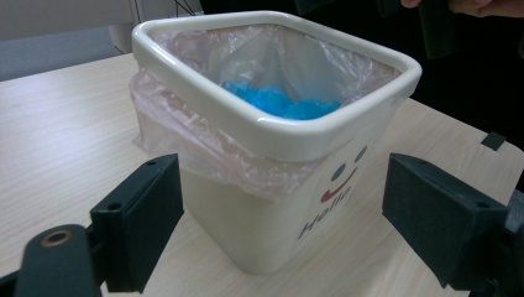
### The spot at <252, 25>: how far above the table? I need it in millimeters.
It's 144 millimetres up.

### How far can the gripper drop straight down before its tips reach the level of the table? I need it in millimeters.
I'd estimate 148 millimetres.

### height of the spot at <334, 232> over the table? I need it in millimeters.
Its height is 0 millimetres.

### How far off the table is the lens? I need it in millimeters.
It's 229 millimetres up.

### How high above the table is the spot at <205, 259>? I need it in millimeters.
It's 0 millimetres up.

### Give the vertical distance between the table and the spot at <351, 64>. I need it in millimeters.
It's 134 millimetres up.

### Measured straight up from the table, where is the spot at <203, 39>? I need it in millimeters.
Its height is 143 millimetres.

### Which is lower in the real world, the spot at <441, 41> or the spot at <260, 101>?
The spot at <260, 101> is lower.

